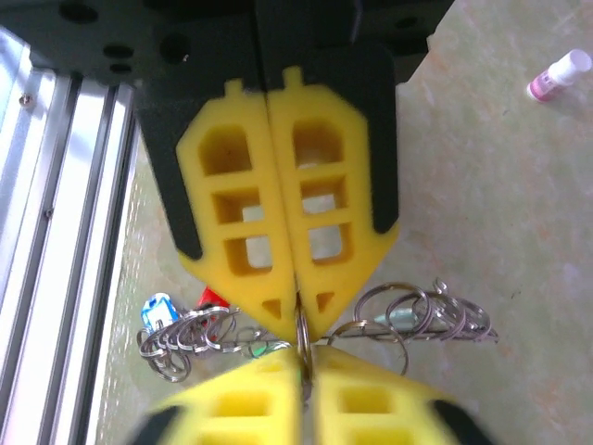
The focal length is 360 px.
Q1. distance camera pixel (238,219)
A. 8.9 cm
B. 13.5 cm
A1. A. 8.9 cm

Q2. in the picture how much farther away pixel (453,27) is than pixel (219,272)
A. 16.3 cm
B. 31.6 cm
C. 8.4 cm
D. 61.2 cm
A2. B. 31.6 cm

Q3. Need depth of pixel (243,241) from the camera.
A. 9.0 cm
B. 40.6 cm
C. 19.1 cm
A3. A. 9.0 cm

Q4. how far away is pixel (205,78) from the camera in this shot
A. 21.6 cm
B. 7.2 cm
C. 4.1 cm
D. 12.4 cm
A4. B. 7.2 cm

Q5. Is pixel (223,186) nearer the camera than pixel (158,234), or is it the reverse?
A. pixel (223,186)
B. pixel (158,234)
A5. A. pixel (223,186)

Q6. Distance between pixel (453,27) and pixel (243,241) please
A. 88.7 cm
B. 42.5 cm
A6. B. 42.5 cm

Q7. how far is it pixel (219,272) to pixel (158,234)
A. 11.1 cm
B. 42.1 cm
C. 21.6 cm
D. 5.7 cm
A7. C. 21.6 cm

